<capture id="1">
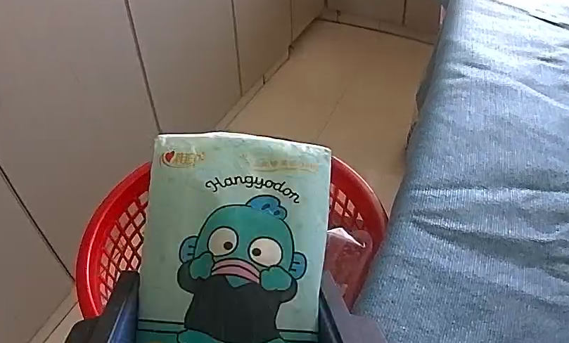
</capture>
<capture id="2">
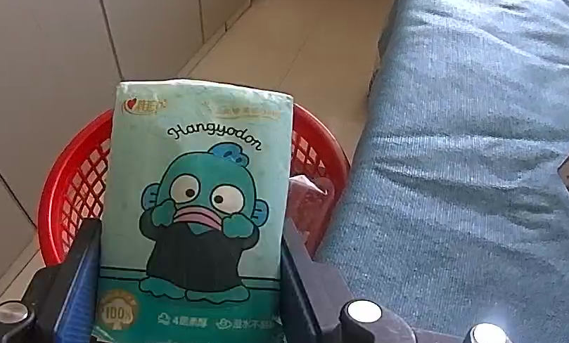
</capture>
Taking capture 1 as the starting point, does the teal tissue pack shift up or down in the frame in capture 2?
Up.
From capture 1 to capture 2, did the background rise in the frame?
Yes.
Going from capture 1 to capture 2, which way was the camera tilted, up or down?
Down.
